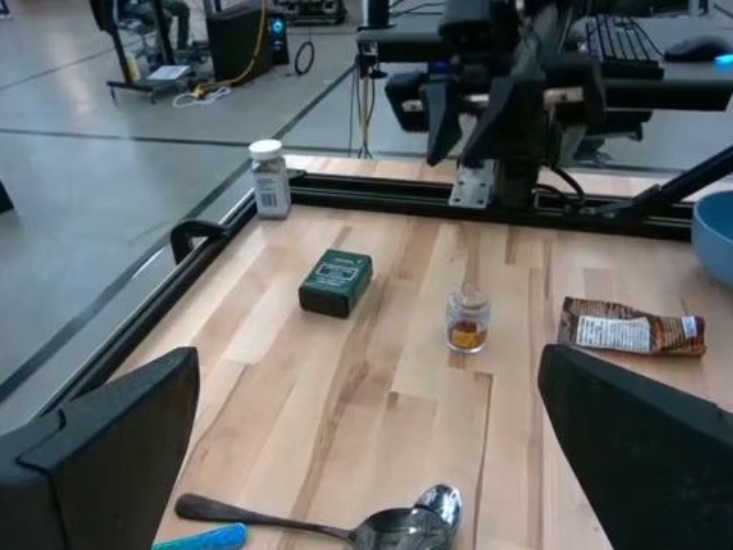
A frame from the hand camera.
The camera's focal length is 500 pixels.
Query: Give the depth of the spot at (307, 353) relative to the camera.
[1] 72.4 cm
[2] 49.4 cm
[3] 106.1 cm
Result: 2
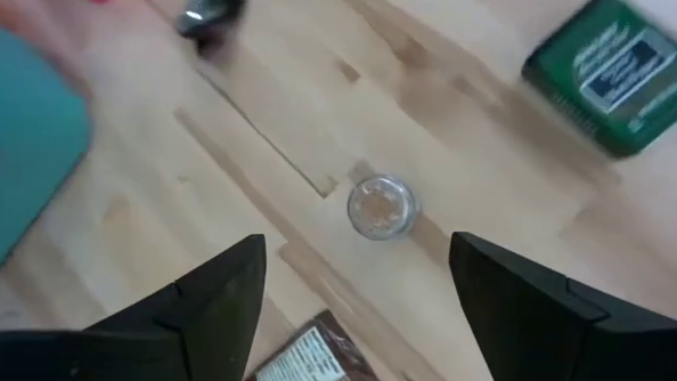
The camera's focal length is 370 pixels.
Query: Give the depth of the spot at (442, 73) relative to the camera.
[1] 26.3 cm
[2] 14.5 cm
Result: 1
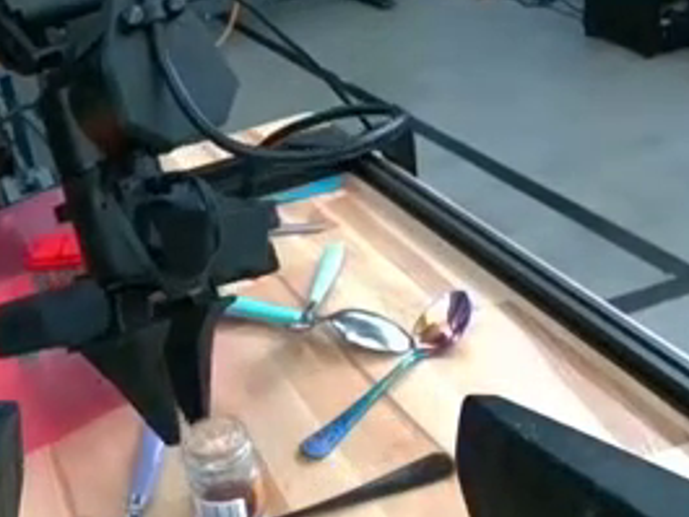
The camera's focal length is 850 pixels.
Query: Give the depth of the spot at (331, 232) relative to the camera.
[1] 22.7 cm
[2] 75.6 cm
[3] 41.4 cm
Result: 2
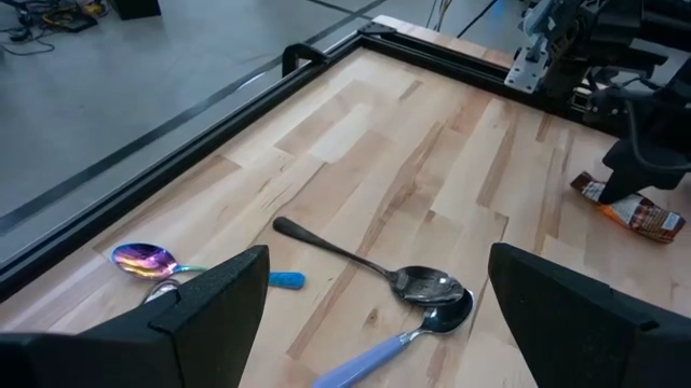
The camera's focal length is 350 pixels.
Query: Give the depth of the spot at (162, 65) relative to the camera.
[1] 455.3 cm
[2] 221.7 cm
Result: 2
